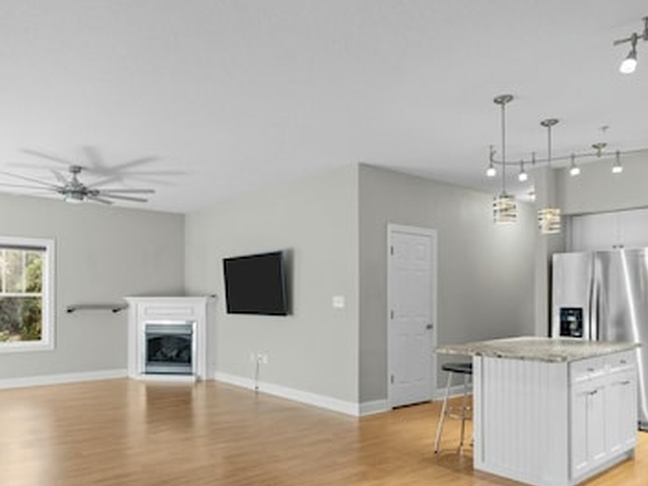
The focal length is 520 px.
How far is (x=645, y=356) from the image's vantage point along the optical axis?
5.17m

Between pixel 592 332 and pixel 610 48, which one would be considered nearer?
pixel 610 48

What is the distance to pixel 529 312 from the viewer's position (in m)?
7.88

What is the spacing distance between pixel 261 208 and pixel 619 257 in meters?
3.97

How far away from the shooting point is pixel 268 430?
4.66 m

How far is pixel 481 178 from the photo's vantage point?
6.53m

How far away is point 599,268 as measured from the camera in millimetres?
5456

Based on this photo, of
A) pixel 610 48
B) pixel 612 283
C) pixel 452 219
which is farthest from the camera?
pixel 452 219

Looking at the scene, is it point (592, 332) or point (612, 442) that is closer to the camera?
point (612, 442)

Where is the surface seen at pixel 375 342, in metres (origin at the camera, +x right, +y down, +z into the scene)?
(0.53, 1.09, 5.60)

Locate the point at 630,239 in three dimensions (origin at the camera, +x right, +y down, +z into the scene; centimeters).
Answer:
(312, 1, 585)

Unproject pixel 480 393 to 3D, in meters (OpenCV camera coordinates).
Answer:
(1.10, 1.09, 3.78)

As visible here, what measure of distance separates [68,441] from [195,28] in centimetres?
346

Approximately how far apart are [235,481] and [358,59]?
111 inches

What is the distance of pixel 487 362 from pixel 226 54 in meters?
2.69

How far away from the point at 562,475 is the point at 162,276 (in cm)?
638

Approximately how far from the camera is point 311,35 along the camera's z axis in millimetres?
2967

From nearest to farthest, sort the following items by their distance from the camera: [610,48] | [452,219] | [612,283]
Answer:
[610,48] < [612,283] < [452,219]

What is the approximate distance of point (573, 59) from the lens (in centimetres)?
344

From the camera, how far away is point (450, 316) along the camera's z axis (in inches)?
259

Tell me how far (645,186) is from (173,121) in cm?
465

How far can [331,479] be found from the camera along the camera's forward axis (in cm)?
343

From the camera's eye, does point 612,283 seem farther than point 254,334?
No
